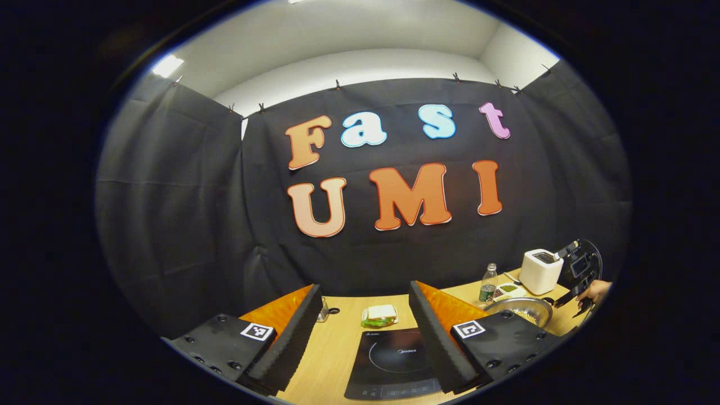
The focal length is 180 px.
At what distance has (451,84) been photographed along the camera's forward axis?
0.709 metres

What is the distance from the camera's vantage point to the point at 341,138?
79.6 centimetres

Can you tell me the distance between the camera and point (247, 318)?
0.232 feet

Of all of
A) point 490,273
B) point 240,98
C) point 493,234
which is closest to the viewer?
point 490,273

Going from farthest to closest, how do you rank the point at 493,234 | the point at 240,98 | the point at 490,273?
the point at 240,98
the point at 493,234
the point at 490,273

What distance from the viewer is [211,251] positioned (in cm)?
55.3

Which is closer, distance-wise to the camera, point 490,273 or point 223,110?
point 490,273

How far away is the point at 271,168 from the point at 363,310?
0.902 metres

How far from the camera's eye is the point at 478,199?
685 millimetres

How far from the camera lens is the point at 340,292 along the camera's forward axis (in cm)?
80.4

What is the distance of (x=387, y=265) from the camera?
2.493 feet

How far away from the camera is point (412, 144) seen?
739mm

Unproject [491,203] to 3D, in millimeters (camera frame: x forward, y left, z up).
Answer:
(674, -616, 4)

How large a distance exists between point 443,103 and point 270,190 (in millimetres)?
1042

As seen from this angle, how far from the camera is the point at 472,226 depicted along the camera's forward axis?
69.1 cm

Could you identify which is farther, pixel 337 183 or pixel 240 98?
pixel 240 98

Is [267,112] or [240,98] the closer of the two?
[267,112]

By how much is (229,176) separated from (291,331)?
0.997 m

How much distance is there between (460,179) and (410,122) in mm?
373

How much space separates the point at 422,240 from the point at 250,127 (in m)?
1.230

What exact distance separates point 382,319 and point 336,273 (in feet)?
1.161

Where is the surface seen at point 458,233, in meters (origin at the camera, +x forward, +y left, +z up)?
(0.703, -0.440, -0.146)

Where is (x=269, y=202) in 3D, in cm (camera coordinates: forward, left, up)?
(86.7, 47.4, 0.8)
